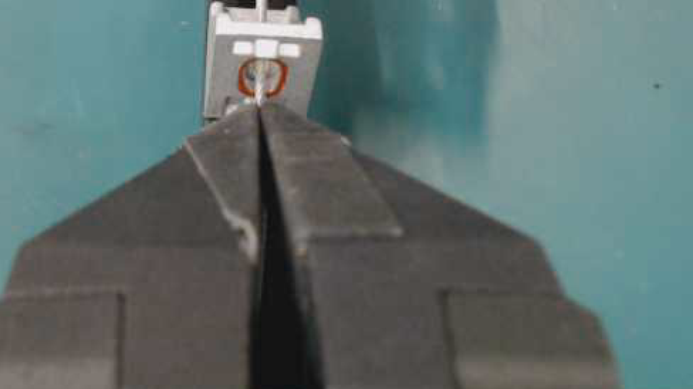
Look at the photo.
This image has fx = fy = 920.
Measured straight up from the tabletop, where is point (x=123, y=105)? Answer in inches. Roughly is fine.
Its height is 0 inches.
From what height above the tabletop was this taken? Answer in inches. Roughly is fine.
The camera is at 7 inches.
